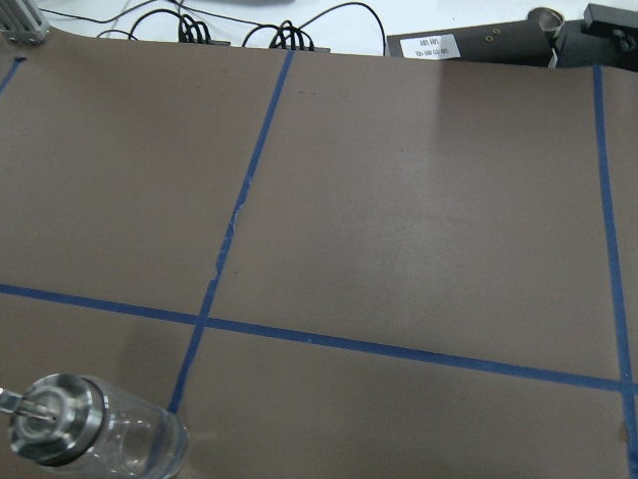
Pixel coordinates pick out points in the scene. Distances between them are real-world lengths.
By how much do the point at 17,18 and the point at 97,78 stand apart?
0.476 ft

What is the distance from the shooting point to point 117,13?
72.1 centimetres

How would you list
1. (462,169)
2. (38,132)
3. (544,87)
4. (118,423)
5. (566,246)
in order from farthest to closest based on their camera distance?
(38,132) > (544,87) > (462,169) > (566,246) > (118,423)

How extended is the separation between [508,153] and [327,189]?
0.634ft

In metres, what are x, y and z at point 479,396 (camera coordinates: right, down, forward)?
(0.135, 0.133, 0.399)

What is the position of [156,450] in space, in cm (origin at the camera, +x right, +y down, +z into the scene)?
(-12.6, 16.4, 36.8)

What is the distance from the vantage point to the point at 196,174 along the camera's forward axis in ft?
1.704

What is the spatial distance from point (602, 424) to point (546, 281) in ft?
0.409

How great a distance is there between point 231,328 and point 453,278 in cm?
21.4

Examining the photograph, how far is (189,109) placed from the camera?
0.557 metres

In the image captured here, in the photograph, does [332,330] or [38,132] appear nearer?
[332,330]

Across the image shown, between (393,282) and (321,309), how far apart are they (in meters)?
0.073

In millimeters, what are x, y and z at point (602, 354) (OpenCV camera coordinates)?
(243, 99, 403)

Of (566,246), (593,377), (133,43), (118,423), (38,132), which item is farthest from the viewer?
(133,43)

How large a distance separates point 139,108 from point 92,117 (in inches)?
2.29

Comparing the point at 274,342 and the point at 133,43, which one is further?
the point at 133,43

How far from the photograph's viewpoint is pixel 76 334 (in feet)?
1.494

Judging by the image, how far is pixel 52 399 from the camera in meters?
0.296

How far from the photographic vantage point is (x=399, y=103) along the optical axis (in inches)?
20.94

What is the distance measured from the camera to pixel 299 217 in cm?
48.5

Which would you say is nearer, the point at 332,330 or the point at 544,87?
the point at 332,330

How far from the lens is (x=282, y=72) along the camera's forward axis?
1.865ft

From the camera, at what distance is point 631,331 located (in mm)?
408
